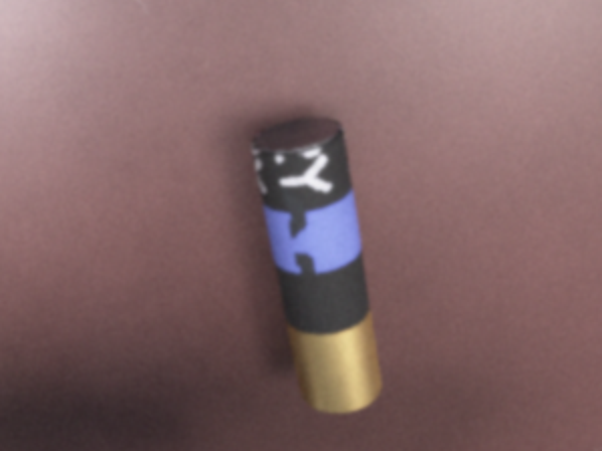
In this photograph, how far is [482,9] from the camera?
0.146 m

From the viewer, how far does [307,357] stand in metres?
0.152

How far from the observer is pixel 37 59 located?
0.131 metres

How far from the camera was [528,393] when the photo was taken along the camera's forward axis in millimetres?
182

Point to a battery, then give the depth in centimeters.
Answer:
(319, 260), 14.1 centimeters
